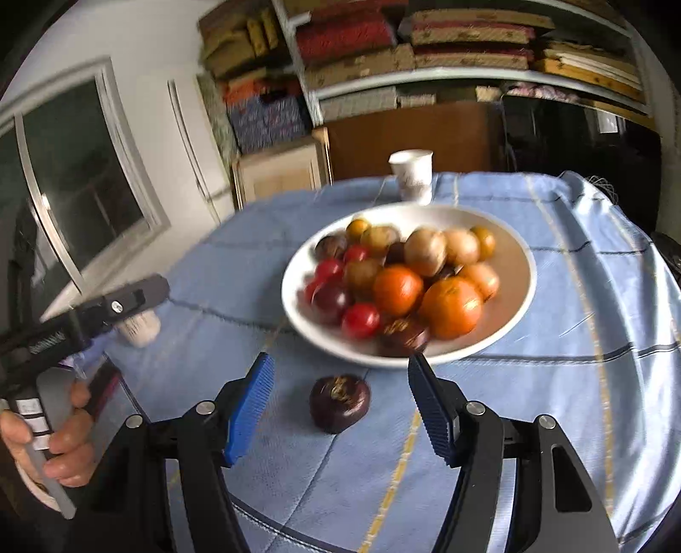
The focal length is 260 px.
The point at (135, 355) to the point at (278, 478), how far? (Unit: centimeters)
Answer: 31.2
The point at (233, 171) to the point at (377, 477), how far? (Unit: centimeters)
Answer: 170.7
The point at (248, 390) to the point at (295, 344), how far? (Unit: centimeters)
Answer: 16.2
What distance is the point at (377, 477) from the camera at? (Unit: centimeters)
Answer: 13.9
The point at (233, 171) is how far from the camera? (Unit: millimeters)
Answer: 1423
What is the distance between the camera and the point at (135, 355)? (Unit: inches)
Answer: 11.8
